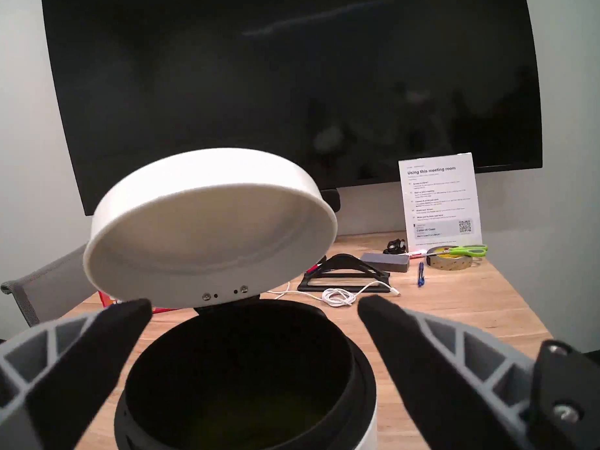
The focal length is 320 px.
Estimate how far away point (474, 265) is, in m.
0.77
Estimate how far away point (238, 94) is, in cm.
99.8
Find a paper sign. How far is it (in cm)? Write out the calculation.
Location: (439, 185)
Edge pixels: (404, 206), (477, 198)
Size in the image = √((477 − 404)² + (206 − 198)²) = 73 px
Actual size ≈ 21.5 cm
Depth = focal length × actual size ÷ size in the image = 320 × 21.5 ÷ 73 = 94.2 cm
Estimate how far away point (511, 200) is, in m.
0.99
